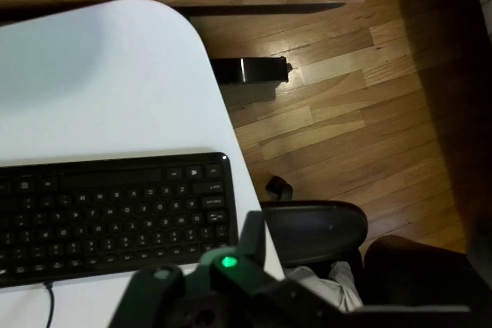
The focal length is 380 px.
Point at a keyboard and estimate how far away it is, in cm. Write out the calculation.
Pixel: (88, 218)
Edge pixels: (91, 161), (100, 274)
Apparent span = sqrt((100 - 91)**2 + (274 - 161)**2) = 113 px
True span ~ 13.6 cm
Depth = focal length * true span / apparent span = 380 * 13.6 / 113 = 45.7 cm
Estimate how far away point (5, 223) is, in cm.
43.2
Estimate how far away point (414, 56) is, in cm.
133.6
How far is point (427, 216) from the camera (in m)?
1.389
